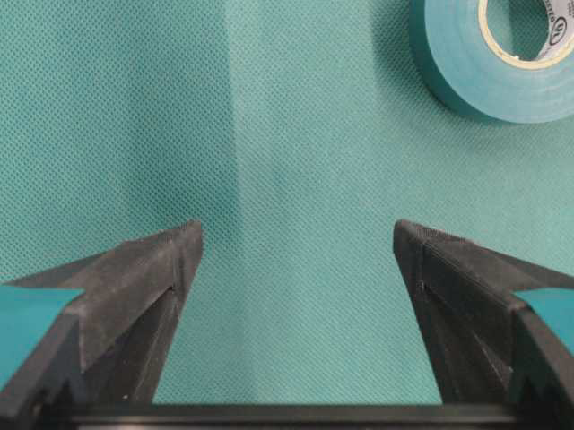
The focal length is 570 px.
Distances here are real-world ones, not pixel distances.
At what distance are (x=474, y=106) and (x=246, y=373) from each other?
0.123 metres

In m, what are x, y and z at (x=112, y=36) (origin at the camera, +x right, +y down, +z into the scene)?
(-0.056, -0.060, 0.195)

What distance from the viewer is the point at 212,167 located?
0.201 m

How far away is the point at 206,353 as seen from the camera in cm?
20.6

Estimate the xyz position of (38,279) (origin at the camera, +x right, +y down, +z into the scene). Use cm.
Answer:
(-4.6, 1.3, 11.1)

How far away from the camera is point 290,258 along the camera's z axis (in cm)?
20.7

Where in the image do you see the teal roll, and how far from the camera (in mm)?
(502, 64), 191 mm

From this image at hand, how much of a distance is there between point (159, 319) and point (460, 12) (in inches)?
5.42

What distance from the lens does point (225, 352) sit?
0.677 feet

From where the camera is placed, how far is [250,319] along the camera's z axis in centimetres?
20.7

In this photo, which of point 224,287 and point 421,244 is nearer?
point 421,244

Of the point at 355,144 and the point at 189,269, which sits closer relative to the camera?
the point at 189,269

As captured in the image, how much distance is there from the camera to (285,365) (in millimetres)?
210

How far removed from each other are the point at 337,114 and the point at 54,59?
0.100m

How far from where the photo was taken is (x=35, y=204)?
7.69 inches

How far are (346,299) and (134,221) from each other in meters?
0.081

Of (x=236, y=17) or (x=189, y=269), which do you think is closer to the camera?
(x=189, y=269)

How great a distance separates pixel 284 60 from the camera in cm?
20.2
